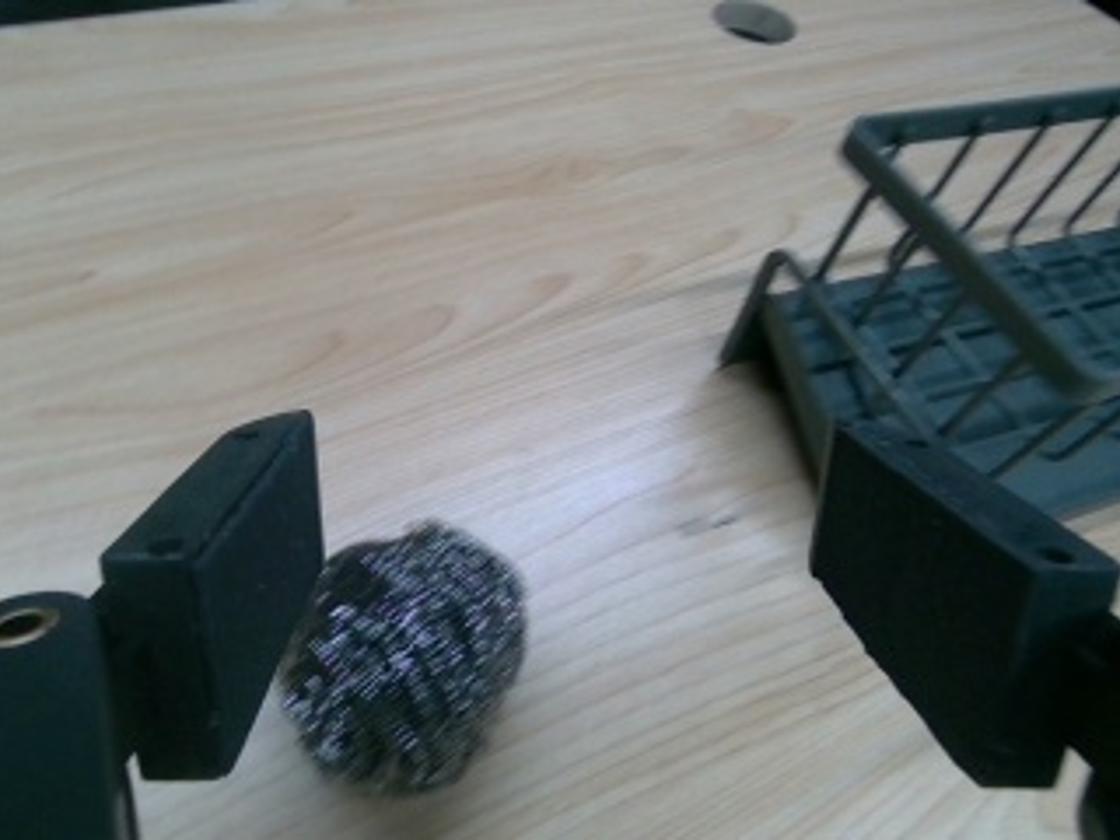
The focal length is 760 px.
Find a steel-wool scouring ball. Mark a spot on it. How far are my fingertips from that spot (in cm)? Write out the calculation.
Where the fingertips would meet: at (562, 471), depth ~ 11.4 cm
Steel-wool scouring ball: at (404, 659), depth ~ 15.9 cm
Ahead = object depth - fingertip depth = 15.9 - 11.4 = 4.5 cm
Right of the fingertips ~ -2.9 cm
Down from the fingertips ~ 4.2 cm
Straight-line distance = sqrt(ahead**2 + right**2 + down**2) = sqrt(4.5**2 + (-2.9)**2 + 4.2**2) = 6.8 cm
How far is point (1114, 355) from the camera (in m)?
0.252
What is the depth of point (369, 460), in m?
0.244
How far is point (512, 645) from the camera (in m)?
0.179
